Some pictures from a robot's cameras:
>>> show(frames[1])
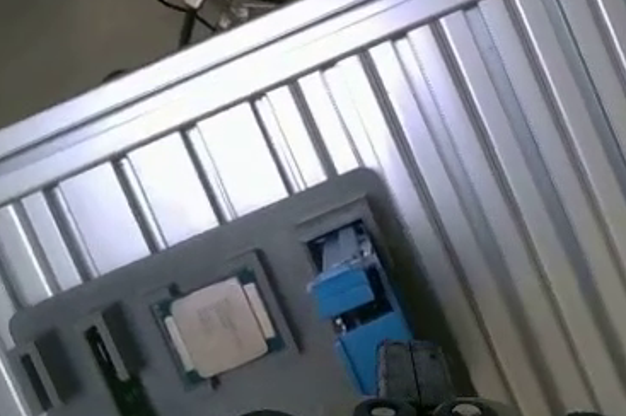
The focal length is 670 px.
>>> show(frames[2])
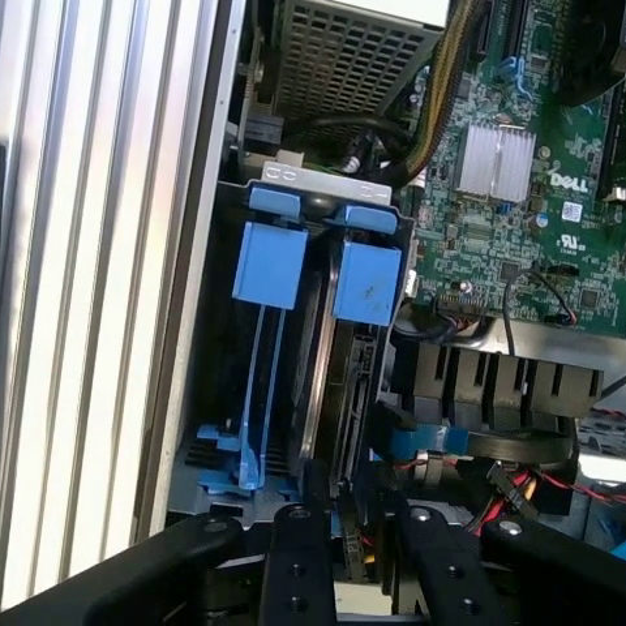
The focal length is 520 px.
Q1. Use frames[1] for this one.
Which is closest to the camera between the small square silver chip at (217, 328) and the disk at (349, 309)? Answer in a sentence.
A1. The small square silver chip at (217, 328) and the disk at (349, 309) differ in depth, and the closer of them is the disk.

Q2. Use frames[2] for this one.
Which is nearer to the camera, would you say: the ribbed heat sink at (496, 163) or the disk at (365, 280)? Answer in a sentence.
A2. Measured from the camera, the closer of the ribbed heat sink at (496, 163) and the disk at (365, 280) is the disk.

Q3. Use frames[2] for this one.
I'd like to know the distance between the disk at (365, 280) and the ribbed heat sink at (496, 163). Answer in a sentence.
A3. The distance of the disk at (365, 280) from the ribbed heat sink at (496, 163) is about 7.3 inches.

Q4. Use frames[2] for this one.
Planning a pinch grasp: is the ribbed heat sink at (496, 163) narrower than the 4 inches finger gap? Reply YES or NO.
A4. YES

